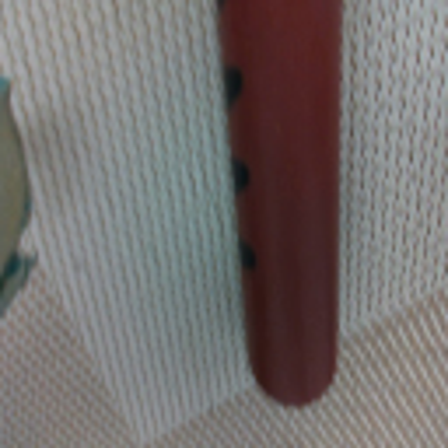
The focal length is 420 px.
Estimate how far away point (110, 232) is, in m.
0.095
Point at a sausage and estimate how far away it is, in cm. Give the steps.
Location: (285, 194)
Edge pixels: (239, 203), (337, 203)
Size in the image = 337 − 239 = 98 px
True size ≈ 1.7 cm
Depth = focal length × true size / size in the image = 420 × 1.7 / 98 = 7.3 cm
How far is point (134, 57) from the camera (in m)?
0.081
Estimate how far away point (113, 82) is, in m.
0.083
